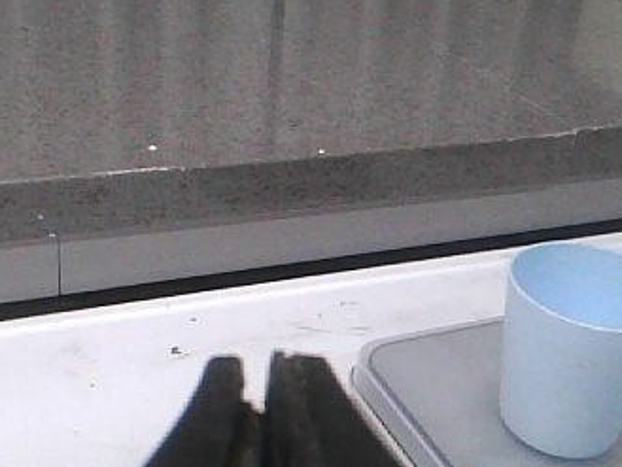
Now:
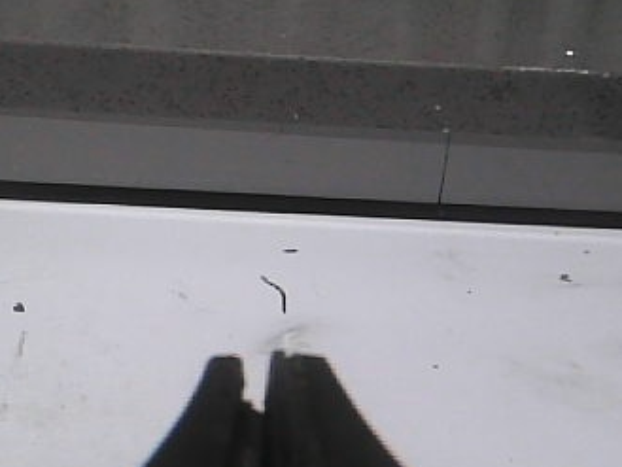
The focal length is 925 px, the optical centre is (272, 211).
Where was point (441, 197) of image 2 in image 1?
[60, 289]
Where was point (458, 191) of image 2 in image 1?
[75, 283]
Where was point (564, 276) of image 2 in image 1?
[174, 349]
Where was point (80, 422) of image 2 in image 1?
out of view
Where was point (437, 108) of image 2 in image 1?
[39, 217]
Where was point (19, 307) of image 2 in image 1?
out of view
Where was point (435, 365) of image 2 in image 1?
out of view
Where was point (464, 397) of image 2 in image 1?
out of view
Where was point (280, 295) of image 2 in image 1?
out of view
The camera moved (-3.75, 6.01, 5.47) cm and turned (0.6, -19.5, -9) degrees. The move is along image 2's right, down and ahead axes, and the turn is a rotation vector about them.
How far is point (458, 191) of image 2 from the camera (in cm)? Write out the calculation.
Match in image 1: (75, 283)
Lens distortion: small
With the camera's turn undone = (75, 283) rotated by (-0.6, 19.5, 9) degrees = (383, 285)
Shift in y = 285 − 191 = 94 px
Pixels from centre = 285 − 211 = 74 px
Depth = (focal length × move down − pixels from centre × move ahead) / shift = (925 × 6.01 − 74 × 5.47) / 94 = (5559.25 − 404.78) / 94 = 5154.47 / 94 = 54.8 cm
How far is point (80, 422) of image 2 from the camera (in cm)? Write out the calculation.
Match in image 1: out of view, so can't triangulate
Depth ≈ 37.1 cm
